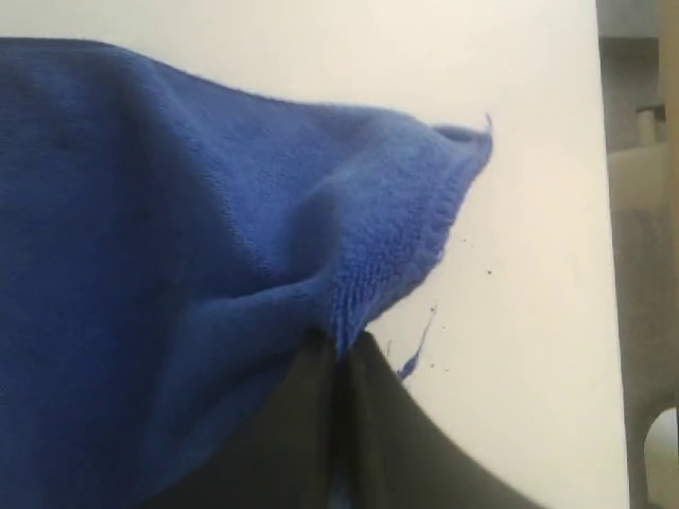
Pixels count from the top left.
Estimate depth: the point at (498, 255). Use a full sentence.
Looking through the camera, the point at (498, 255) is about 27.1 centimeters away.
What's the camera's distance to the point at (587, 40)? Use a full sentence.
The range from the camera to the point at (587, 40) is 28.7 centimeters.
Roughly how far is the point at (336, 374) from the point at (250, 161) in the actual scene? Use a full sentence.
The distance separating the point at (336, 374) and the point at (250, 161) is roughly 13.5 centimeters.
Does the gap between the lens and the point at (97, 191) exceed 9 centimeters? True or false?
True.
When you look at this photo, can you tell me which of the two, the point at (292, 86) or the point at (336, 374), is positioned farther away from the camera that took it? Use a full sentence.
Between the point at (336, 374) and the point at (292, 86), the one that lies farther from the camera is the point at (292, 86).
Of the point at (598, 116) and the point at (250, 161), which lies nearer to the camera? Use a full sentence.
Weighing the point at (598, 116) against the point at (250, 161) for camera distance, the nearer is the point at (250, 161).
In three-dimensional space, how far apart are the point at (598, 116) and the point at (587, 40)? Use a full sentence.
The segment joining the point at (598, 116) and the point at (587, 40) has a length of 4.1 centimeters.
